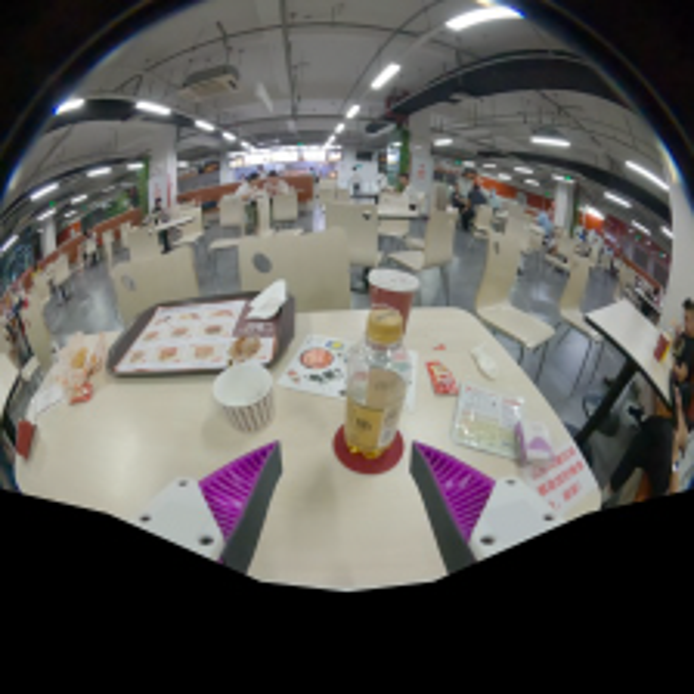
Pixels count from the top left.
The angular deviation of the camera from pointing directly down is 54 degrees.
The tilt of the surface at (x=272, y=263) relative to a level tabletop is 77 degrees.
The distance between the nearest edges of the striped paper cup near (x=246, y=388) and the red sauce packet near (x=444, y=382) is 24.2 cm.
